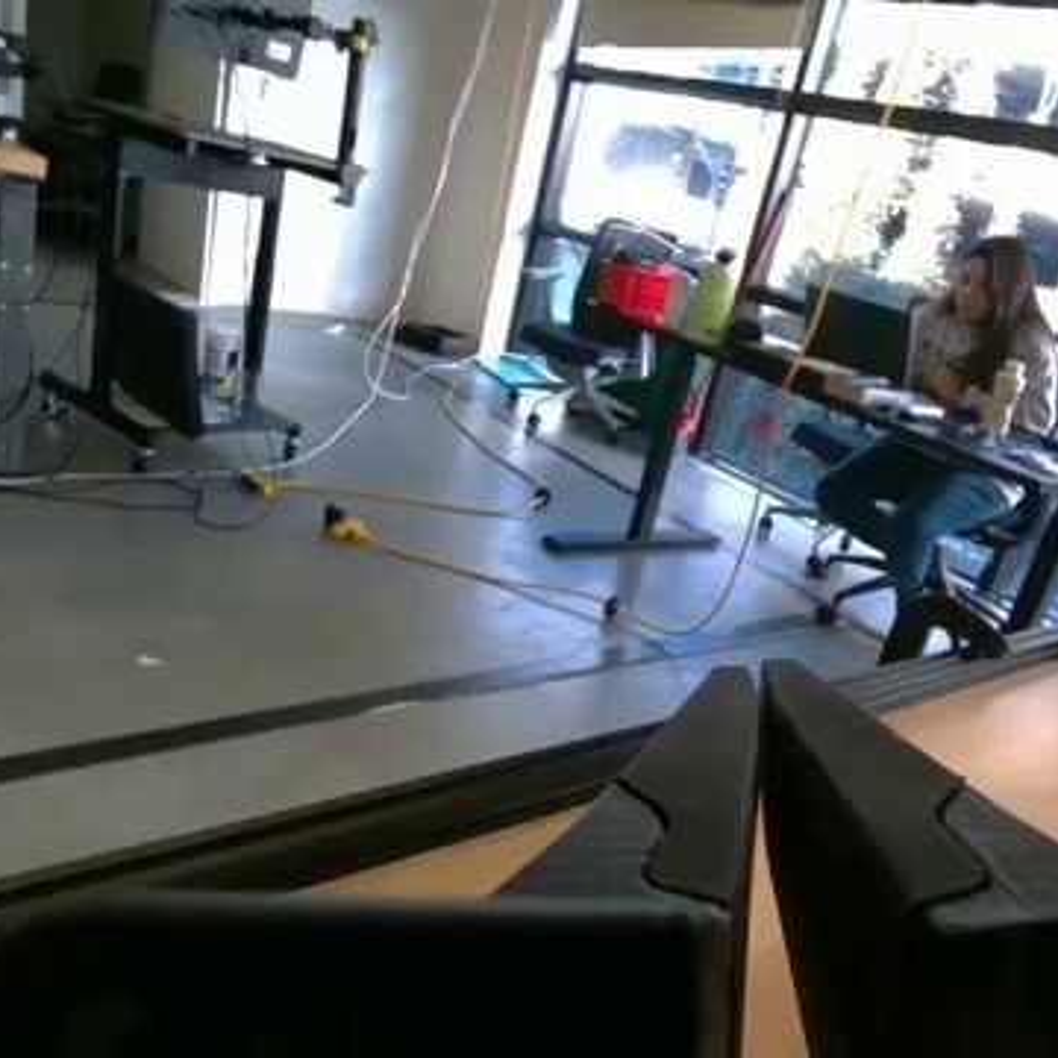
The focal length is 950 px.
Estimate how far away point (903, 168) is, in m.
3.544
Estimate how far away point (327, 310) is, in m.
4.633
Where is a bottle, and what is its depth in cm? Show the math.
Pixel: (715, 292)
Opposite edges: (703, 339), (727, 251)
Size in the image = √((727 − 703)² + (339 − 251)²) = 91 px
Real size ≈ 24.3 cm
Depth = focal length × real size / size in the image = 950 × 24.3 / 91 = 253.7 cm
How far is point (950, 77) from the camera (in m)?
3.380
